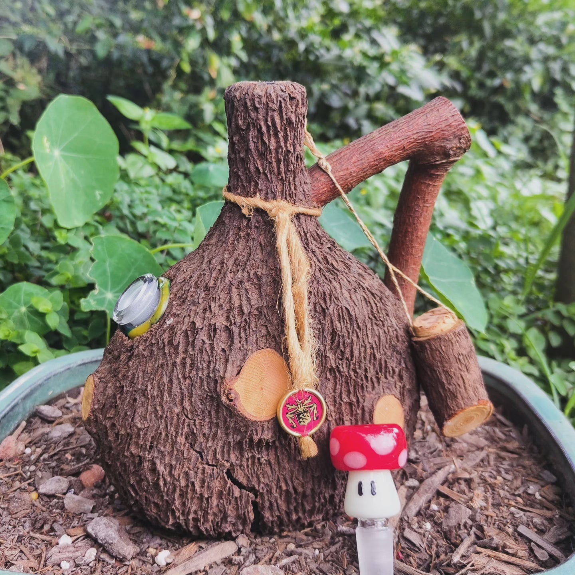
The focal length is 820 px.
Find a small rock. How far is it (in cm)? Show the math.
Location: (112, 537)
Endpoints: (91, 520), (133, 555)
Size in pixels = √((133 − 91)² + (555 − 520)²) = 55 px
Actual size ≈ 2.4 cm
Depth = focal length × actual size ÷ size in pixels = 820 × 2.4 ÷ 55 = 35.8 cm
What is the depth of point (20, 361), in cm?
50.4
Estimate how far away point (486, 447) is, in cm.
45.2
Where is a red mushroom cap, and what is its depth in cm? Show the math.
Location: (368, 447)
Endpoints: (329, 448), (406, 447)
Size in pixels = √((406 − 329)² + (448 − 447)²) = 77 px
Actual size ≈ 3.2 cm
Depth = focal length × actual size ÷ size in pixels = 820 × 3.2 ÷ 77 = 34.1 cm
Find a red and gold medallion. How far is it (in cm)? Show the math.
Location: (302, 411)
Endpoints: (283, 428), (321, 394)
Size in pixels = √((321 − 283)² + (428 − 394)²) = 51 px
Actual size ≈ 2.1 cm
Depth = focal length × actual size ÷ size in pixels = 820 × 2.1 ÷ 51 = 33.8 cm
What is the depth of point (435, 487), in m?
0.411
